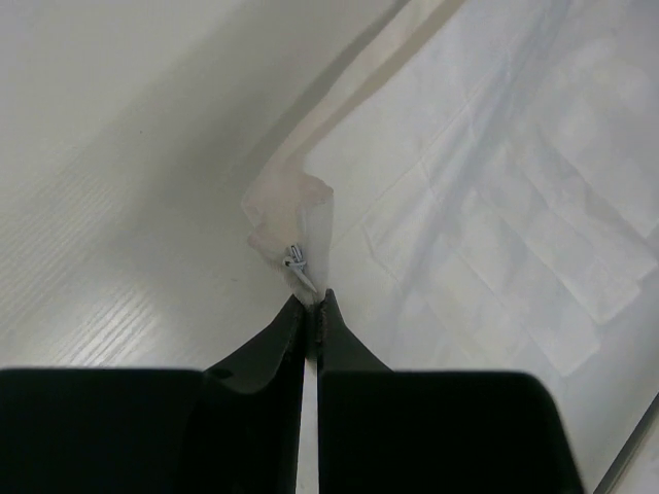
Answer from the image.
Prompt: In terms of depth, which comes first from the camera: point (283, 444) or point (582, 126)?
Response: Point (283, 444).

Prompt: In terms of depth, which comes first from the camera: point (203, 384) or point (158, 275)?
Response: Point (203, 384).

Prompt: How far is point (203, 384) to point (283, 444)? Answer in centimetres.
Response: 3.3cm.

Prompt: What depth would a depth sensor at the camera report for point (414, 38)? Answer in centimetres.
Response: 26.9cm.

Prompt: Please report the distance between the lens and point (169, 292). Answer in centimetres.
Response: 25.7cm.

